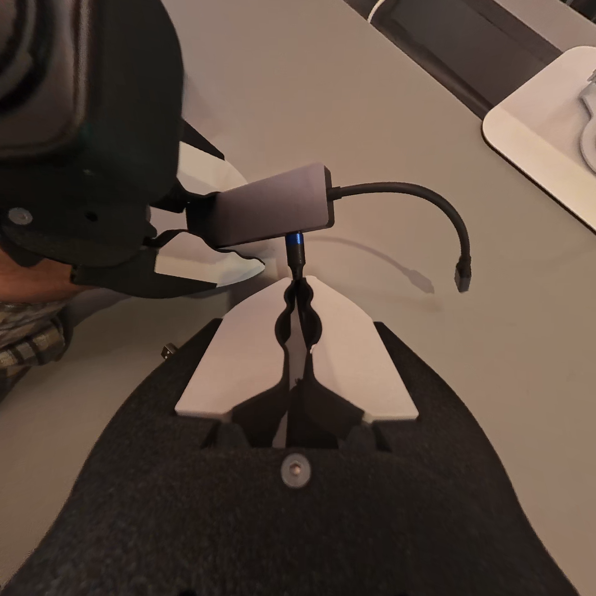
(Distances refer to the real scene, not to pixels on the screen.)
Tell me the distance between the spot at pixel (333, 342) and the spot at pixel (494, 387). Around 19.8 cm
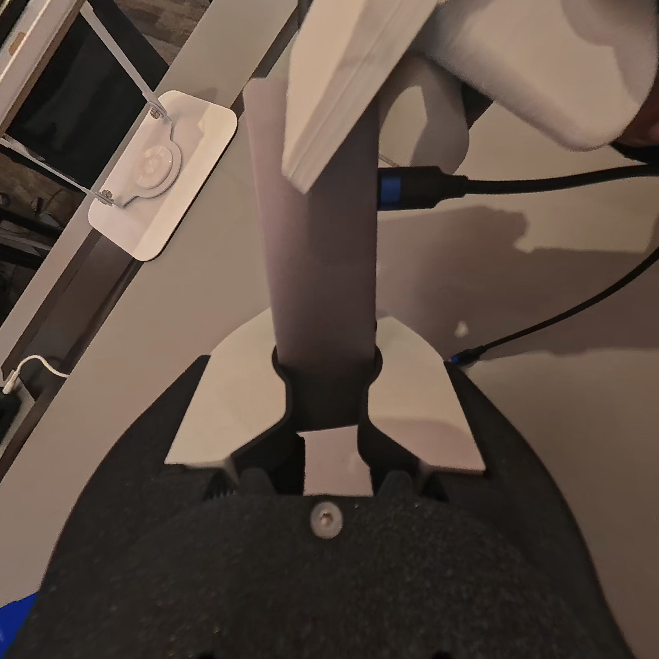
Tell me the distance between the spot at pixel (392, 367) and the spot at pixel (391, 251). Around 20.2 cm
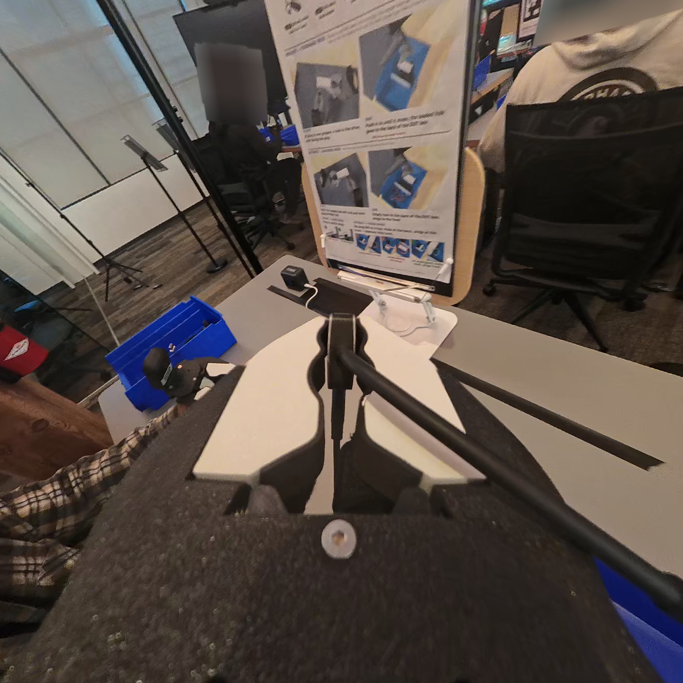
Tell me the distance between the spot at pixel (460, 374) and the spot at pixel (103, 263). Around 534.5 cm
